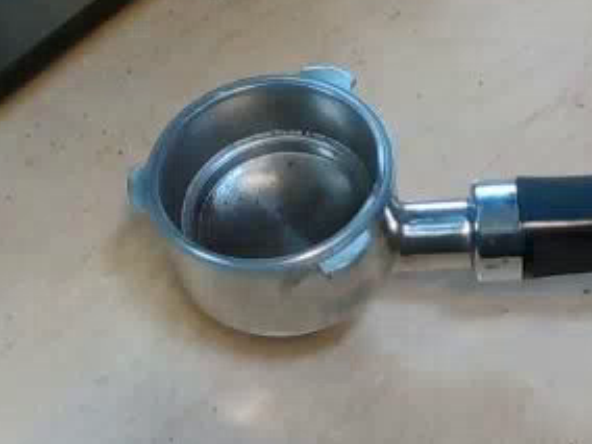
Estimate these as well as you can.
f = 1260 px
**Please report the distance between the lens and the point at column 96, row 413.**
30.5 cm.

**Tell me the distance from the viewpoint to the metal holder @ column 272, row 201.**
31.7 cm.

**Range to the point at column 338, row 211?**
31.3 cm.

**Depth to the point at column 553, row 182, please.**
30.4 cm.

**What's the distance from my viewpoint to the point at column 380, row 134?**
30.0 cm.

